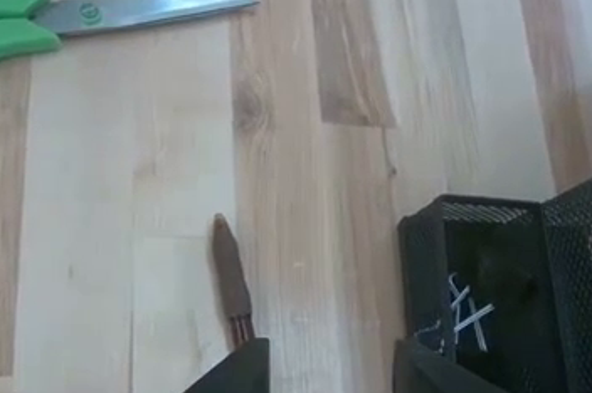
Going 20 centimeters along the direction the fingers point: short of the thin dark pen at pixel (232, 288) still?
No
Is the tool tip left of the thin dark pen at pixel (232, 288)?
No
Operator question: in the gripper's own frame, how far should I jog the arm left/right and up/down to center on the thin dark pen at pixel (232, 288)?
3.1 centimeters to the left, 3.4 centimeters down
